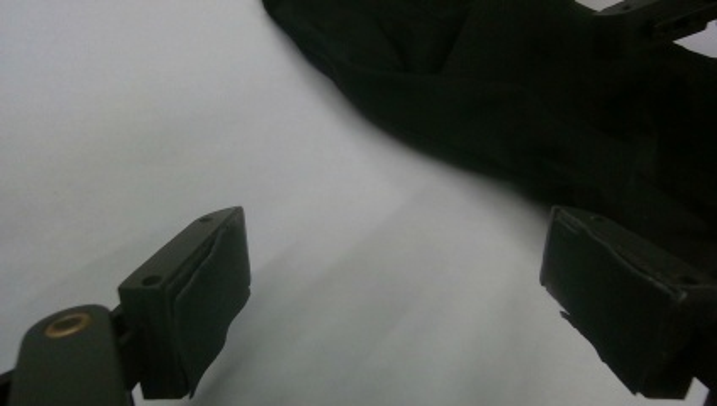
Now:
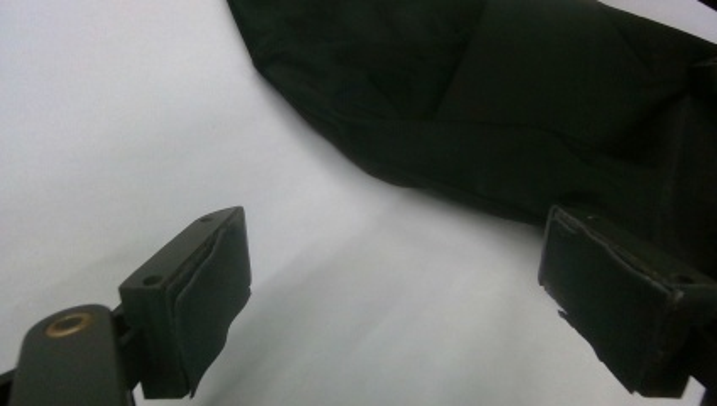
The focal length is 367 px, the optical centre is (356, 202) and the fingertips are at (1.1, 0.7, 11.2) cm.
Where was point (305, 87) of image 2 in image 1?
[312, 25]
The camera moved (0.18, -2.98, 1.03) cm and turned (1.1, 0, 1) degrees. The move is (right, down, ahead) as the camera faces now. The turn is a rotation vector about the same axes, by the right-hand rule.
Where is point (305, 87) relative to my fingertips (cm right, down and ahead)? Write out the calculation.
Same point in image 1: (312, 25)
Lens distortion: small
Corrected for the turn = (312, 25) rotated by (-1.1, 0, -1) degrees = (309, 34)
Disparity in y = 34 - 87 = -53 px
Pixels from centre = 34 - 202 = -168 px
Depth = (focal length * move down - pixels from centre * move ahead) / disparity = (367 * (-2.98) - (-168) * 1.03) / (-53) = (-1093.66 - (-173.04)) / (-53) = -920.62 / (-53) = 17.4 cm
Right of the camera = (x - centre x) * depth / focal length = (305 - 356) * 17.4 / 367 = -2.4 cm
Down from the camera = (y - centre y) * depth / focal length = (87 - 202) * 17.4 / 367 = -5.5 cm
From the fingertips = (right, down, depth) - fingertips = (-2.4, -5.5, 17.4) - (1.1, 0.7, 11.2) = (-3.5, -6.2, 6.2) cm
Between the fingers? no
